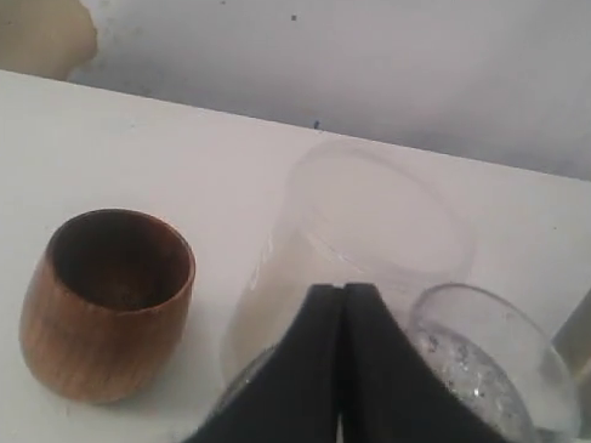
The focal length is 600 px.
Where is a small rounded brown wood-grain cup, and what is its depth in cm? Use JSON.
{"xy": [108, 295], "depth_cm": 31.5}
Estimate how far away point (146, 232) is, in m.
0.307
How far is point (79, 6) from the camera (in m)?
0.498
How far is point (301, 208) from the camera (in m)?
0.274
